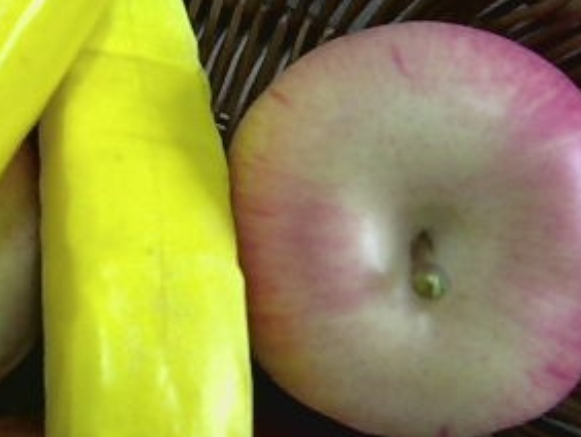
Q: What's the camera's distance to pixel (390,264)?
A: It's 17.6 centimetres away.
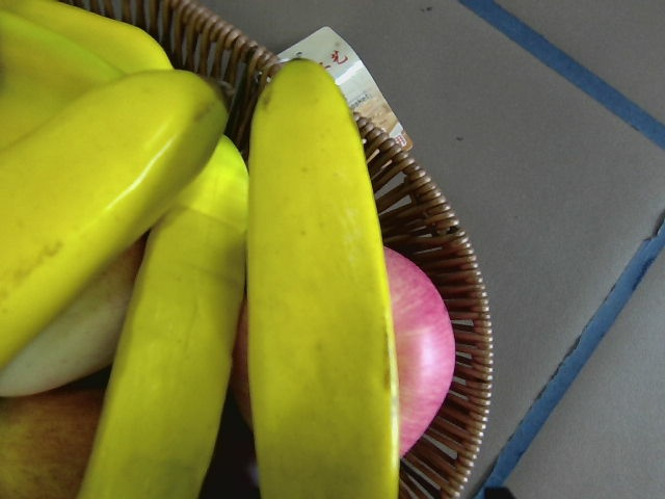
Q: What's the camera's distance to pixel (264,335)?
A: It's 11.3 centimetres away.
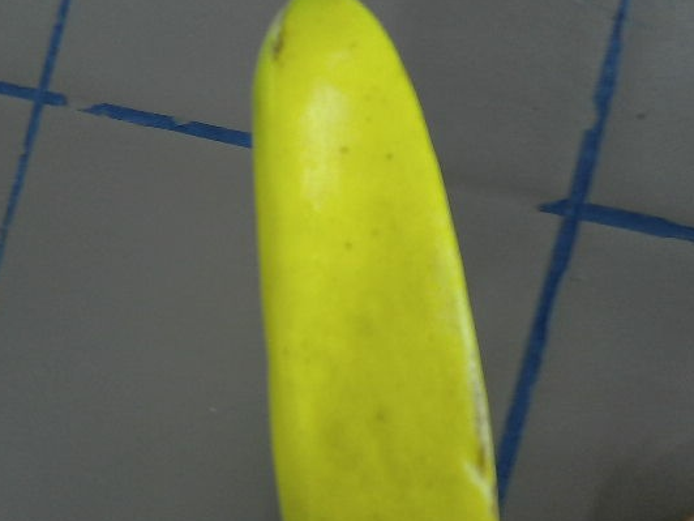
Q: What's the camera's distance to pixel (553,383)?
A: It's 33.6 centimetres away.
